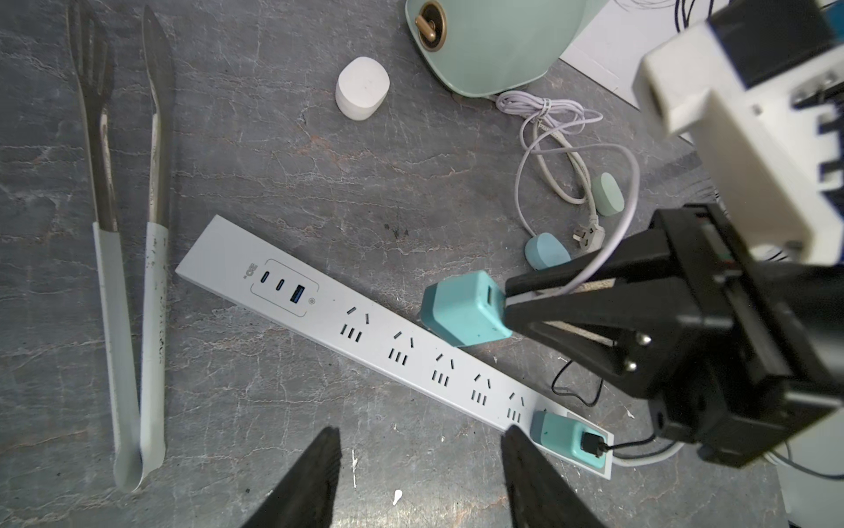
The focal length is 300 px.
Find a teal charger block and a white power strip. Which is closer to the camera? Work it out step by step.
Teal charger block: at (461, 312), depth ≈ 16.7 cm
White power strip: at (230, 262), depth ≈ 19.9 cm
Compare the depths: 16.7 < 19.9
Closer: teal charger block
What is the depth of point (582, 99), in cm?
50.5
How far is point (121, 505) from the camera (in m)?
0.176
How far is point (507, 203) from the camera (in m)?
0.371
